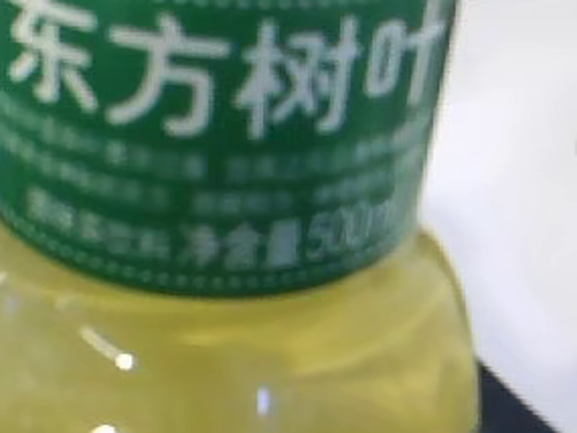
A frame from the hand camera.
**Question:** How far does the camera sit from the spot at (245, 88)?
**Answer:** The distance from the camera to the spot at (245, 88) is 6.8 centimetres.

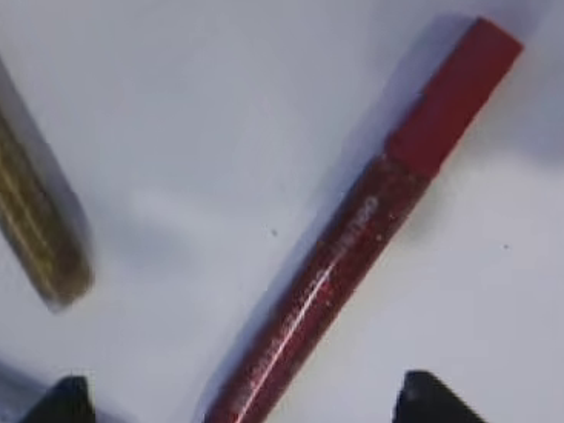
**Question:** How far does the camera sit from the spot at (88, 168)?
**Answer:** The distance from the camera to the spot at (88, 168) is 18.9 centimetres.

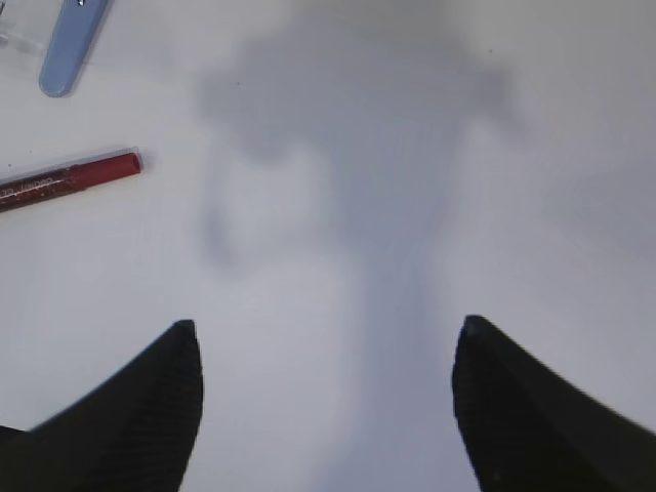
**Question:** How far does the camera sit from the spot at (573, 397)?
**Answer:** The distance from the camera to the spot at (573, 397) is 8.3 centimetres.

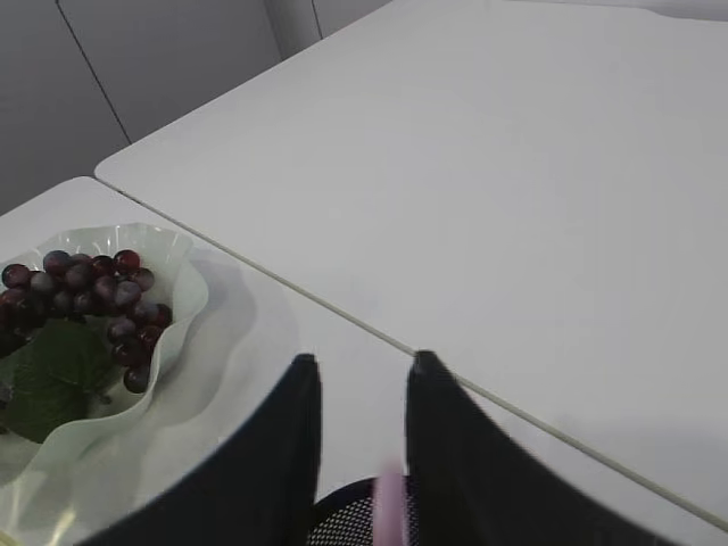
**Question:** How far does the camera sit from the spot at (563, 218)?
**Answer:** The distance from the camera to the spot at (563, 218) is 43.5 centimetres.

